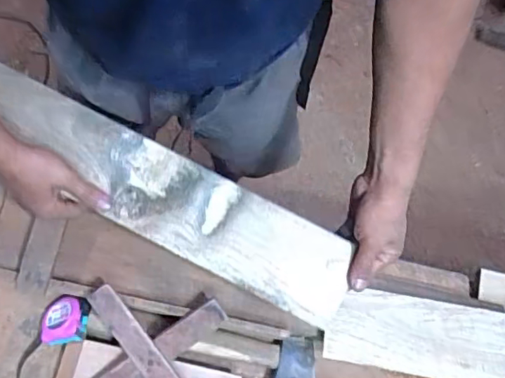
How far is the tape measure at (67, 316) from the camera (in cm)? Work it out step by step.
Edge pixels: (40, 320), (88, 320)
True size ≈ 6.9 cm
Apparent size = 88 - 40 = 48 px
Focal length ≈ 520 px
Depth = focal length * true size / apparent size = 520 * 6.9 / 48 = 74.8 cm
